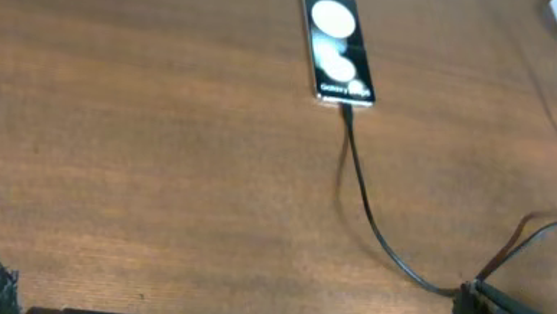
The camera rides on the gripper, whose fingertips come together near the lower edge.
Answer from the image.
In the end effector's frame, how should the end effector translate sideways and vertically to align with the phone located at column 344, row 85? 110 mm right, 104 mm down
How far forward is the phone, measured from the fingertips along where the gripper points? 418 mm
